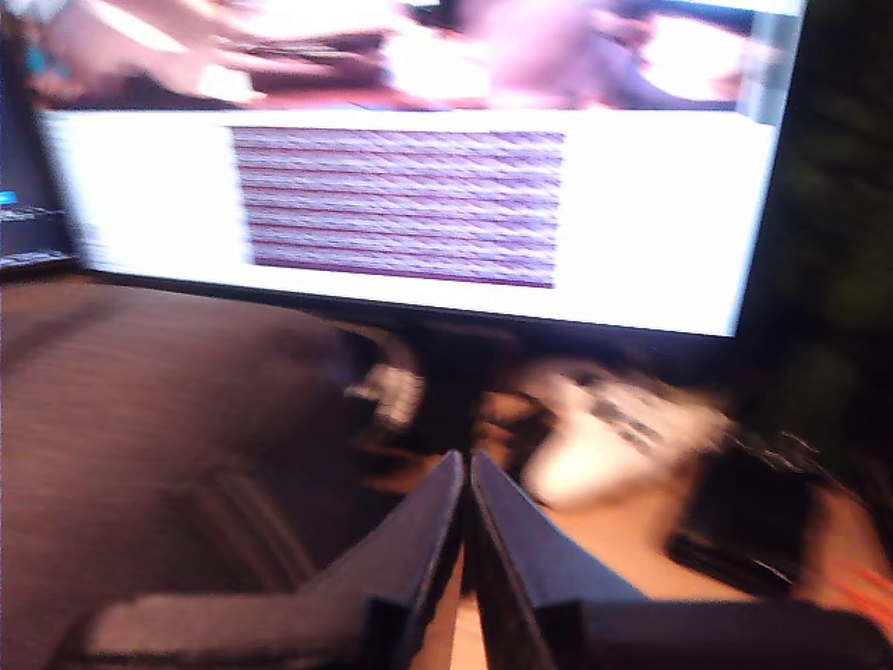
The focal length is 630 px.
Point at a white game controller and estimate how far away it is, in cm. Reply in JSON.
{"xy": [624, 432], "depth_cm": 46.3}
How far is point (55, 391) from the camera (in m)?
0.29
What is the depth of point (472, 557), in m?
0.12
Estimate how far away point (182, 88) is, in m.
0.46
